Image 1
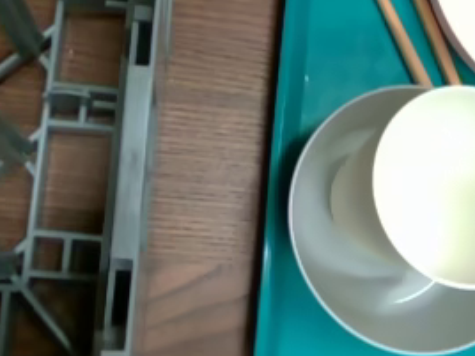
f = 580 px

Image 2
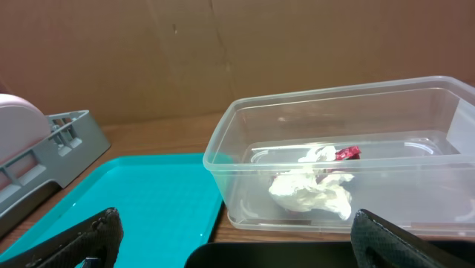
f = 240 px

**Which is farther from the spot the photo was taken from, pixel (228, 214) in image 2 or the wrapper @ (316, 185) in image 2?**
pixel (228, 214) in image 2

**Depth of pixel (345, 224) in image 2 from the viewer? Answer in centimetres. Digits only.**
27.7

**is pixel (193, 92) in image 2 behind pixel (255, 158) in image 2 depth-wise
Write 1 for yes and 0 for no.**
1

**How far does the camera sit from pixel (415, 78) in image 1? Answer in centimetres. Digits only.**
31.8

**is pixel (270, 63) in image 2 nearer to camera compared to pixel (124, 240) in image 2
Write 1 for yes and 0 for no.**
0

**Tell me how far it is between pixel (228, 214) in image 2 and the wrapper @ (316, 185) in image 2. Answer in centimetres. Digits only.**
12.2

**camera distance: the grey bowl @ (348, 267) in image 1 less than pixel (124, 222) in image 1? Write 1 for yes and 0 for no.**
0

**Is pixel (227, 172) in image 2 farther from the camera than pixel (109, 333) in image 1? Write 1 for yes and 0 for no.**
1

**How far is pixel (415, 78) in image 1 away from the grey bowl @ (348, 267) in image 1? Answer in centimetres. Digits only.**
11.1

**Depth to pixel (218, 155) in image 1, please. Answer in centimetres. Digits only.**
29.9

